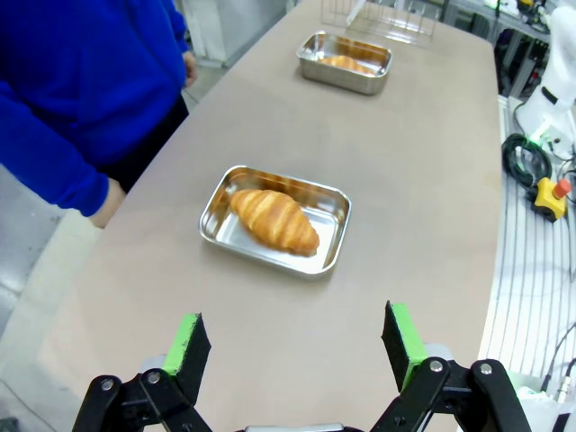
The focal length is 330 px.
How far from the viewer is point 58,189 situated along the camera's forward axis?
42.4 cm

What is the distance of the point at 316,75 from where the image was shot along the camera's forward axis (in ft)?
2.030

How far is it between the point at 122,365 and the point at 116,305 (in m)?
0.089

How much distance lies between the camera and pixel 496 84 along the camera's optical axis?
2.157ft

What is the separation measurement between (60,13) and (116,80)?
0.508 feet

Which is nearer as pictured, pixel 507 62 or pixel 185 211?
pixel 185 211

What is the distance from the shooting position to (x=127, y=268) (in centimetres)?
44.7

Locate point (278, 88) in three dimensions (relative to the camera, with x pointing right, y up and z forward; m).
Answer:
(-0.019, 0.268, 0.627)

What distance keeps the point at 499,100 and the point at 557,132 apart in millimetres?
219

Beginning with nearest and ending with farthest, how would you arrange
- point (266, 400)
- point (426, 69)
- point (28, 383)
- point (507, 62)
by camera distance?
point (266, 400)
point (426, 69)
point (28, 383)
point (507, 62)

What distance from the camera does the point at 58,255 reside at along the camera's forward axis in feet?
4.690

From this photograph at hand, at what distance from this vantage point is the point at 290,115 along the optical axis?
1.926ft

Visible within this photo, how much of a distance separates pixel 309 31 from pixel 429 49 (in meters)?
0.319

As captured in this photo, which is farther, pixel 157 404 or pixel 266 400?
pixel 266 400

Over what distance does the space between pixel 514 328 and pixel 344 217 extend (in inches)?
16.79

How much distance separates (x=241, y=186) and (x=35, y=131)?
323 mm

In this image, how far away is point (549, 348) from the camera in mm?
475

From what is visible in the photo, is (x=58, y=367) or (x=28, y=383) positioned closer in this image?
(x=58, y=367)

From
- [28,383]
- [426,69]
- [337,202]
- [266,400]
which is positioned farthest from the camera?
[28,383]

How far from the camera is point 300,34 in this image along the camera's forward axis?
2.416ft

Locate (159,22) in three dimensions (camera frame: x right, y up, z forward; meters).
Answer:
(-0.217, 0.337, 0.452)

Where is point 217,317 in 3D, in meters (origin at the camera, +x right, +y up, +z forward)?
(-0.093, -0.127, 0.412)

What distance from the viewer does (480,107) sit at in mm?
608
